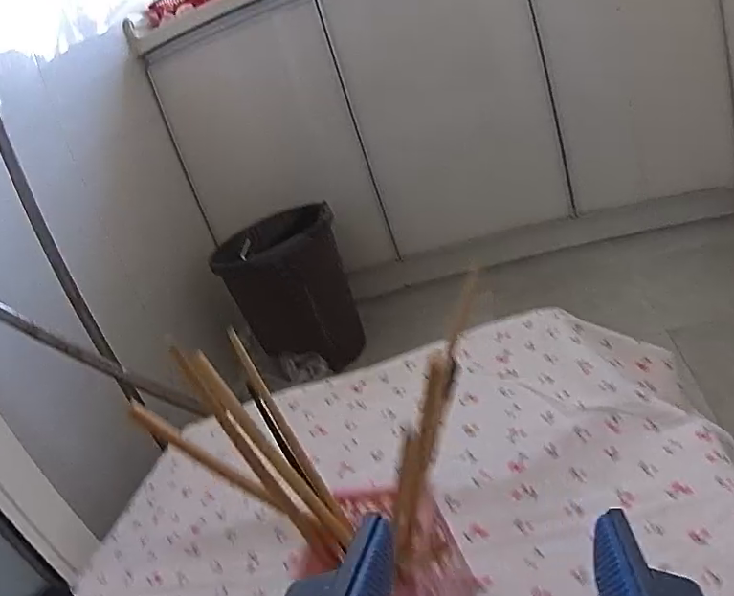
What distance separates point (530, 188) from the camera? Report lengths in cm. I'd say 122.1cm.
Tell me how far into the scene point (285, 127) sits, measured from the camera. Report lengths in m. Depth: 1.210m.
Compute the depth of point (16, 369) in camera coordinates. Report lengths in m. 0.694m.
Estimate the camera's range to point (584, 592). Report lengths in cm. About 32.0cm from the camera.
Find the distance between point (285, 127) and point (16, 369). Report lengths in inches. I'd say 29.0in.
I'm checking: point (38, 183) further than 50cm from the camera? Yep
